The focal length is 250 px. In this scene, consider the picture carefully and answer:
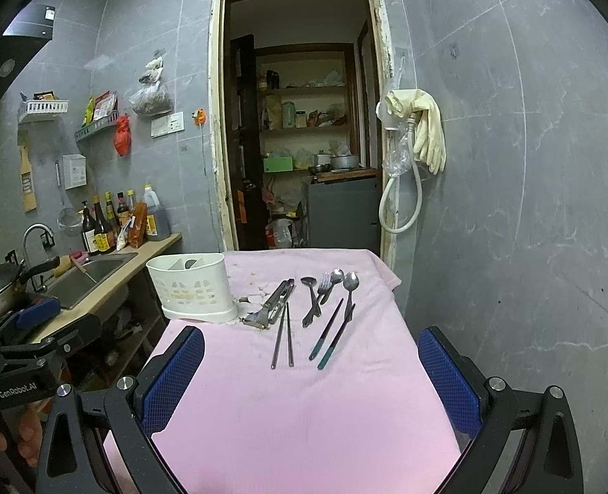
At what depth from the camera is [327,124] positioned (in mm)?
2053

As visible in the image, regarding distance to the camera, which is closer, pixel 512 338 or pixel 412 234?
pixel 512 338

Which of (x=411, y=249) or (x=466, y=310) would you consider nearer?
(x=466, y=310)

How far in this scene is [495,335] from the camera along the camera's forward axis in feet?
1.56

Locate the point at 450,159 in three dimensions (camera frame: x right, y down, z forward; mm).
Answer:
(464, -286, 682)

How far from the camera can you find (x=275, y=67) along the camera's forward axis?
6.254 ft

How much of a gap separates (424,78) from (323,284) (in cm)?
84.7

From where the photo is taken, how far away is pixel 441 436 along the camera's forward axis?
0.21 meters

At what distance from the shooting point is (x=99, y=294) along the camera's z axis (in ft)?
1.86

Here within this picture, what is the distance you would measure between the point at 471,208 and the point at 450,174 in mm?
159

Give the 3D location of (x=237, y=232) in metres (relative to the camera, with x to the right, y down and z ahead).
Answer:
(-0.307, -0.066, 1.150)

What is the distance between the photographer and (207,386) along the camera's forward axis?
0.32 m

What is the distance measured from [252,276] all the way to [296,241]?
140.5 centimetres

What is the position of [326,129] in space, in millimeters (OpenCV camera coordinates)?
(197, -1070, 2131)

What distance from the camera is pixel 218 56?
807 millimetres

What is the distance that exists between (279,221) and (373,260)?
4.738ft

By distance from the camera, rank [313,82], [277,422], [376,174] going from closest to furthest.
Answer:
[277,422]
[376,174]
[313,82]

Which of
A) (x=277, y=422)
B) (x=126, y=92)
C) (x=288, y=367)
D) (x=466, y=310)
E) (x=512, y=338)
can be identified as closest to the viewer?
(x=277, y=422)

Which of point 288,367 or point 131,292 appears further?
point 131,292

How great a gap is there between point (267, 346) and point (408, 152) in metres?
0.76

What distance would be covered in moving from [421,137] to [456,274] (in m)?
0.46

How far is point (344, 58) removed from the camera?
181.1 centimetres

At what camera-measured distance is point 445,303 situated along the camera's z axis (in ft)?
2.54
